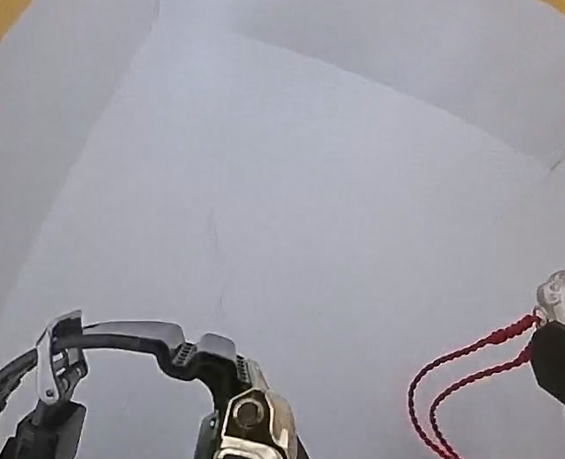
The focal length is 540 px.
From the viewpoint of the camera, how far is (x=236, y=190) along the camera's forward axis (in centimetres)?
21.9

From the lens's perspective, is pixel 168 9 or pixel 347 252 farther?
pixel 168 9

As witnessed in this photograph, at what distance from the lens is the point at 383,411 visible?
0.630 feet

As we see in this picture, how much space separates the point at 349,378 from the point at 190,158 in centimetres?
10.9

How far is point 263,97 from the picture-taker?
9.68 inches

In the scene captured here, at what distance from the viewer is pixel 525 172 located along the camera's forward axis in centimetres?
27.3

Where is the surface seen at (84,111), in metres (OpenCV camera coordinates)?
(-0.075, -0.048, 0.197)

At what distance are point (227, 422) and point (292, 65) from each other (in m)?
0.208

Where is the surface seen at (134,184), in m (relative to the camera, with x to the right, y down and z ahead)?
(-0.058, -0.019, 0.208)

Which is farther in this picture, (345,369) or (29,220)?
(345,369)

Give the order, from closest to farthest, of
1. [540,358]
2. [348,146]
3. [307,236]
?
[540,358], [307,236], [348,146]

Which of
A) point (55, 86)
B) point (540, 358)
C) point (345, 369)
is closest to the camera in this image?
point (540, 358)

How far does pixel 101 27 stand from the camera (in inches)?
7.29

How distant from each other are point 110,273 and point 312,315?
0.078 m

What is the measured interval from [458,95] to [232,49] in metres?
0.117

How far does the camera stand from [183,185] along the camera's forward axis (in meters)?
0.213

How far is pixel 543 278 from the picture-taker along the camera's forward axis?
9.63 inches

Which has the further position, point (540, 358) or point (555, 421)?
point (555, 421)

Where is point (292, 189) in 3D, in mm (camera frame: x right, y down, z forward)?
(5, -17, 226)

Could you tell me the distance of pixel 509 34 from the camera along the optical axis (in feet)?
0.725

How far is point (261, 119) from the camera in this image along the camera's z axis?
0.786 ft

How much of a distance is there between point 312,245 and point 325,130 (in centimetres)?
6.0

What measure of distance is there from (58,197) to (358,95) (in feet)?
0.501
